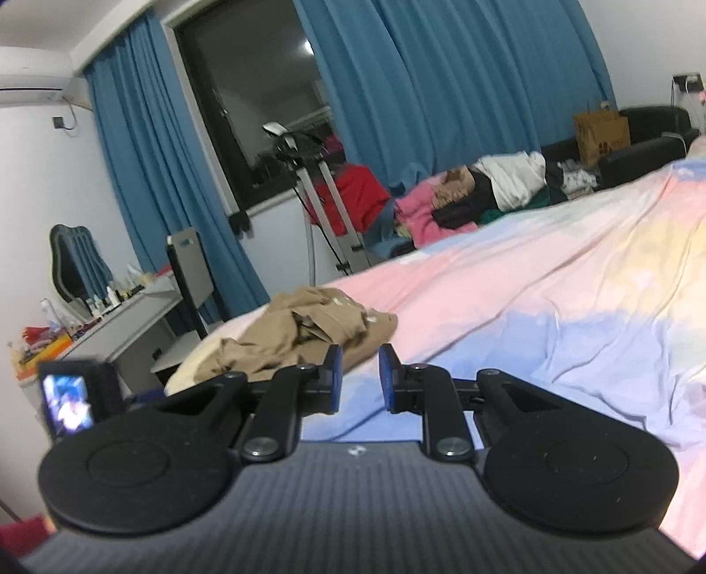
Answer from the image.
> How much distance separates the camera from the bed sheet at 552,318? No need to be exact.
The camera sees the bed sheet at 552,318 at a depth of 36 centimeters.
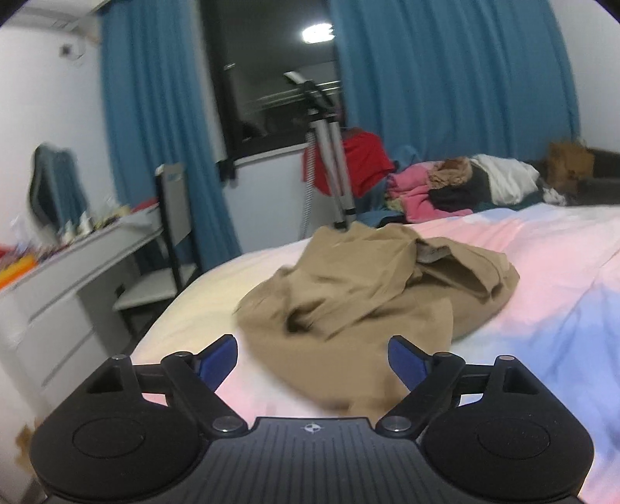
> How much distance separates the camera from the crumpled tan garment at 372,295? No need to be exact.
The camera sees the crumpled tan garment at 372,295 at a depth of 30 centimeters.
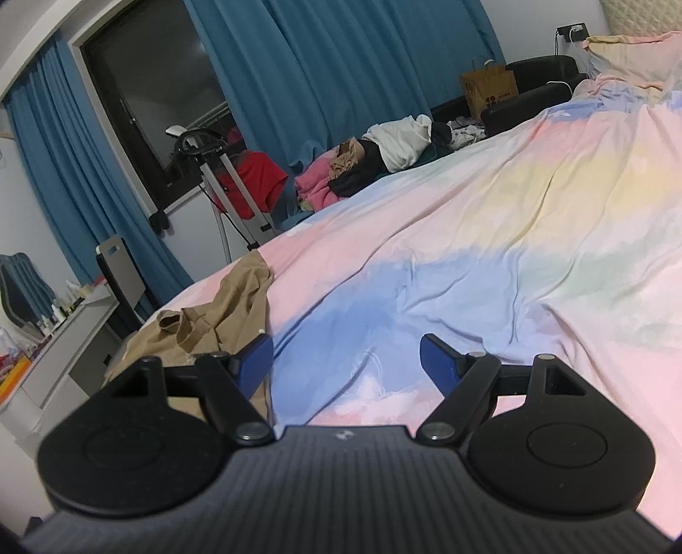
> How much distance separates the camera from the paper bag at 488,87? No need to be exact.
The camera sees the paper bag at 488,87 at a depth of 135 centimeters.
